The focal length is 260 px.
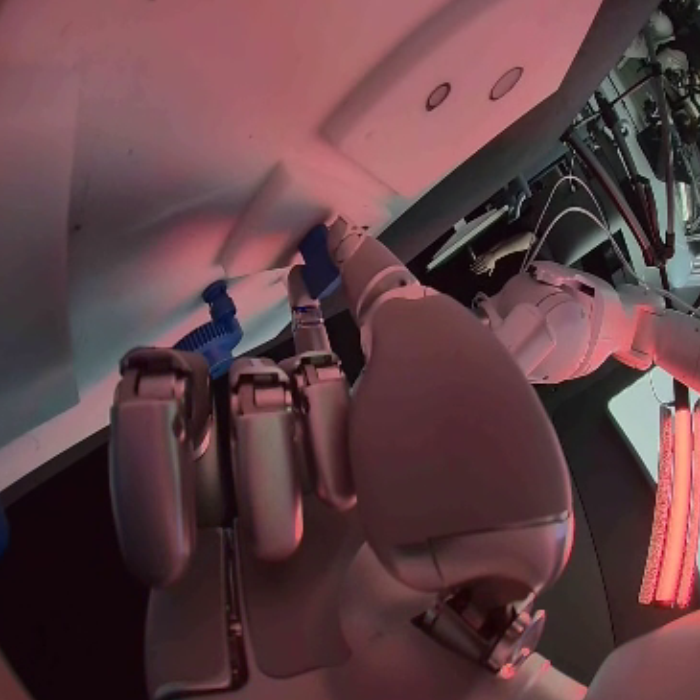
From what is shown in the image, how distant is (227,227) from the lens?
91mm

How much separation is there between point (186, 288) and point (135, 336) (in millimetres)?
35

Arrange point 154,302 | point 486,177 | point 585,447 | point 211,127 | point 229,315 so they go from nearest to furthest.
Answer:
point 211,127 < point 154,302 < point 229,315 < point 486,177 < point 585,447

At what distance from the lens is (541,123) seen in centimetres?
21.3

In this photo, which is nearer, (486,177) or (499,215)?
(486,177)

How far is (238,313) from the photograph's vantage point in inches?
7.06

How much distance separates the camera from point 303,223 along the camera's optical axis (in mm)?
121

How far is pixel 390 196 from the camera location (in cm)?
16.0

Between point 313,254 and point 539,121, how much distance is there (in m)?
0.308

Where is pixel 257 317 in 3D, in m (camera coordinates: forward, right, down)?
(0.217, -0.081, -0.022)

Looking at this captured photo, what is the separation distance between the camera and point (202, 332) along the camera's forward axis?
0.145m

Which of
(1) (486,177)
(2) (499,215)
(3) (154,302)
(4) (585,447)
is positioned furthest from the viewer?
(4) (585,447)

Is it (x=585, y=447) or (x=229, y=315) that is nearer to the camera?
(x=229, y=315)

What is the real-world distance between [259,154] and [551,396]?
116.98 inches

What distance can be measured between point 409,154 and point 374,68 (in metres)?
0.062

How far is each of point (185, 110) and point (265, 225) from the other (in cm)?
5.9

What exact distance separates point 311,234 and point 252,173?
56 mm

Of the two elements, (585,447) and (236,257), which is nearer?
(236,257)

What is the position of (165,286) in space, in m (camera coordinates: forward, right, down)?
(0.092, -0.078, -0.020)

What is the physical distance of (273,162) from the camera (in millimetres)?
76

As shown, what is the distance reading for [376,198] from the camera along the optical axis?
15.0 cm

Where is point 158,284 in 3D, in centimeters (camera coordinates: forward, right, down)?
(8.7, -7.8, -2.0)

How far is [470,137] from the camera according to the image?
0.136 meters
